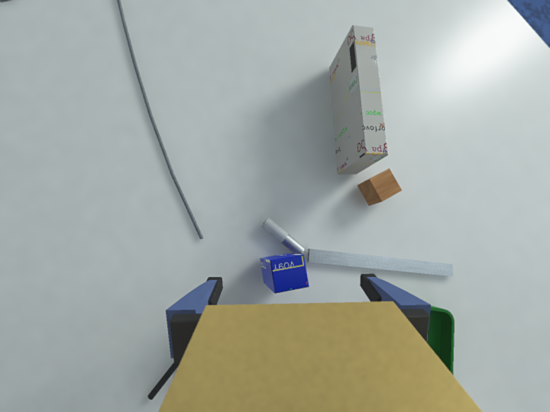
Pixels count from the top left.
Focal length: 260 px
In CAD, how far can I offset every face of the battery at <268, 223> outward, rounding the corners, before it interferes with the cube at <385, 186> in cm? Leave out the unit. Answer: 8.2
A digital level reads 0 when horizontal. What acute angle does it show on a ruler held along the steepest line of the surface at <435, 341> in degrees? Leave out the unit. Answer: 0
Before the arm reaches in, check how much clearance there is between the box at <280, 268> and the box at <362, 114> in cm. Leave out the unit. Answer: 9.6
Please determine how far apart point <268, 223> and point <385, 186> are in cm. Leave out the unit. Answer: 11.5
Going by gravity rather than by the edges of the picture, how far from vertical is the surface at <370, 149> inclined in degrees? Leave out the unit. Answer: 90
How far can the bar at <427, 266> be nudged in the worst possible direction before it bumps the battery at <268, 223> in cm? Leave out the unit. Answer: 0.5
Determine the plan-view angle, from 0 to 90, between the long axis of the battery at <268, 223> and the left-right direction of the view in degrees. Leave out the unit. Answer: 39
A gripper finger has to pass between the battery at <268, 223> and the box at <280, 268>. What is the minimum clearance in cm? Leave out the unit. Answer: 0.4
